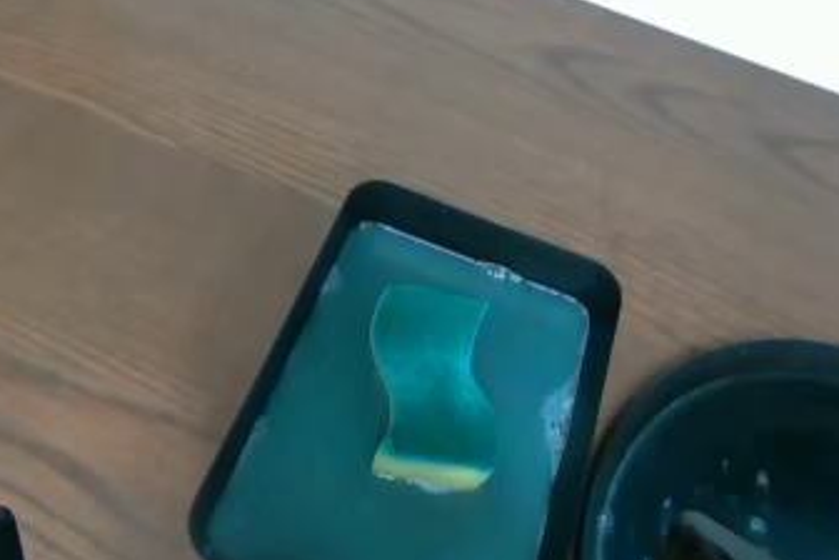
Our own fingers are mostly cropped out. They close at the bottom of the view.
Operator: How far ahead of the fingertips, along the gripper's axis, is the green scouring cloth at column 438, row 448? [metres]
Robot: Roughly 0.288 meters ahead of the tips.
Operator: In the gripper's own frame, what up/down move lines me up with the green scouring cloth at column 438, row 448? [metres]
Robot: Shift 0.216 meters down.
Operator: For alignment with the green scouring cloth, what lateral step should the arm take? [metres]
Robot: Approximately 0.053 meters right.
